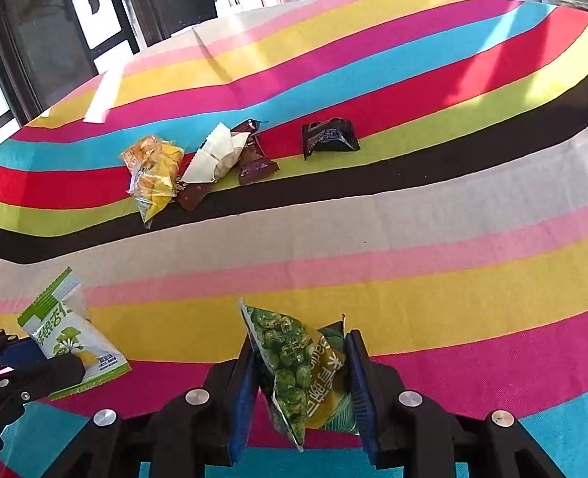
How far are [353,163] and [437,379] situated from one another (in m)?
0.195

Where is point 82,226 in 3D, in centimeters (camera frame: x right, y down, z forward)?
(-26.9, -2.1, 32.7)

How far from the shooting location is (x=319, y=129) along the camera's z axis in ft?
0.917

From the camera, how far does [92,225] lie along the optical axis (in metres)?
0.320

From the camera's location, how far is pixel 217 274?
19.8 cm

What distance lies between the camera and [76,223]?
13.27 inches

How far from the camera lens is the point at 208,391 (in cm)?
7.7

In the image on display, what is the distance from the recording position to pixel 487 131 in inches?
8.39

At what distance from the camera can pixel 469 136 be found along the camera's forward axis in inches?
8.70

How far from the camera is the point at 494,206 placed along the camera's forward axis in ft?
0.577

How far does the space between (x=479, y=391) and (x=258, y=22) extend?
449mm

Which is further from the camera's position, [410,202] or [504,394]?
[410,202]

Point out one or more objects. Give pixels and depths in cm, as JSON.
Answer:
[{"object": "green pea packet", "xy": [297, 367], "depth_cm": 9.3}]

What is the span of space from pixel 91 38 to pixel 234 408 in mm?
3278

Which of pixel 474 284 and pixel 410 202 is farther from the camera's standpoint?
pixel 410 202

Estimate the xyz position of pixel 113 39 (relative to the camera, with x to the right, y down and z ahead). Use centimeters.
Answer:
(-159.9, -180.8, 198.4)

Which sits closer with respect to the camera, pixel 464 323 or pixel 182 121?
pixel 464 323

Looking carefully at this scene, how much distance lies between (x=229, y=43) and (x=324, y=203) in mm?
295
